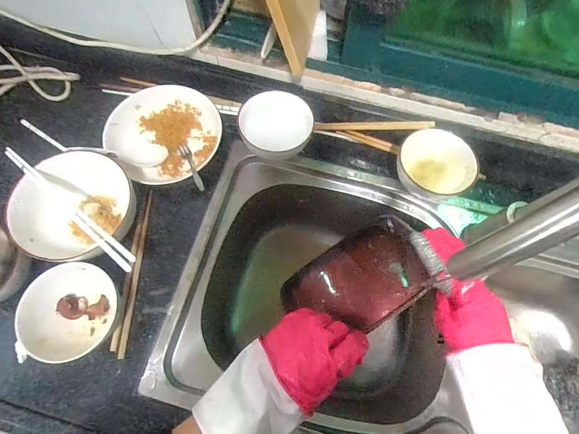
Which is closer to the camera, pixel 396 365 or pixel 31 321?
pixel 31 321

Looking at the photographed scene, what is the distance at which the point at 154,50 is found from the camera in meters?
0.506

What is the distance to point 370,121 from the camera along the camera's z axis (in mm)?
513

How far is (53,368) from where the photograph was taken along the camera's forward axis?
0.418 m

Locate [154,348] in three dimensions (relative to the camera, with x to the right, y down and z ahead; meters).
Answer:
(-0.176, 0.171, 0.433)

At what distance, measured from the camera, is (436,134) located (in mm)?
475

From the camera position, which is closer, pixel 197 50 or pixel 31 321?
pixel 31 321

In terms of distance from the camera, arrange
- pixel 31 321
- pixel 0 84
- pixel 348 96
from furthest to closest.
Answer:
pixel 0 84
pixel 348 96
pixel 31 321

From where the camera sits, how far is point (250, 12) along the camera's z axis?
0.518 m

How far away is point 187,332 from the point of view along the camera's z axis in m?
0.450

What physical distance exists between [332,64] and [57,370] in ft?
1.794

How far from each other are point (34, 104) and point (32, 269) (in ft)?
0.976

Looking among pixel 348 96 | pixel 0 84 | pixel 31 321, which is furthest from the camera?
pixel 0 84

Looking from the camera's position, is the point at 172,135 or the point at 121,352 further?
the point at 172,135

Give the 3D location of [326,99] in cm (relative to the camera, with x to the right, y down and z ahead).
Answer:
(5.8, -18.2, 51.3)

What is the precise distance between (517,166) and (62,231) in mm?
675

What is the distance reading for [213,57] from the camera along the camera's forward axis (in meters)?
0.509

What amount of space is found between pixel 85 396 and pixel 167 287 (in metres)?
0.155

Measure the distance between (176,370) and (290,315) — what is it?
7.57 inches

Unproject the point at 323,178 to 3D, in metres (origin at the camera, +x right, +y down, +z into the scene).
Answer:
(0.056, -0.064, 0.547)

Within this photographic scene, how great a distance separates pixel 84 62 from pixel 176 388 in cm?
56.1

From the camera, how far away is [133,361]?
42.4cm

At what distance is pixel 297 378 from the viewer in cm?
29.1
